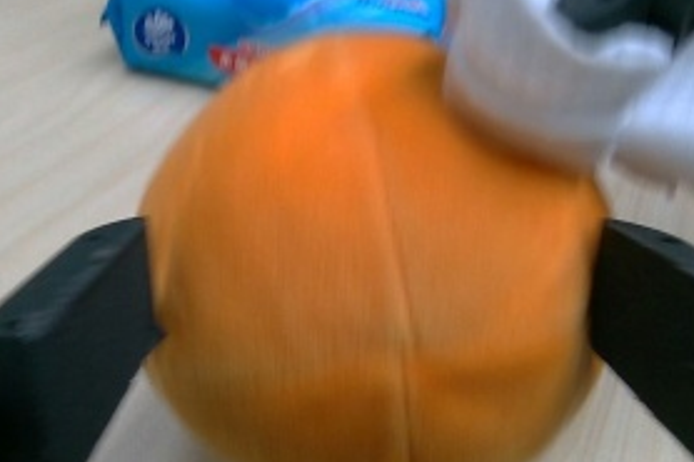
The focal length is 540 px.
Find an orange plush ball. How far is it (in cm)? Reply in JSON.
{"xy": [370, 363], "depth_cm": 7.5}
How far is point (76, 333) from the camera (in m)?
0.065
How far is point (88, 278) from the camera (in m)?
0.069
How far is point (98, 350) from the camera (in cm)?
6.9
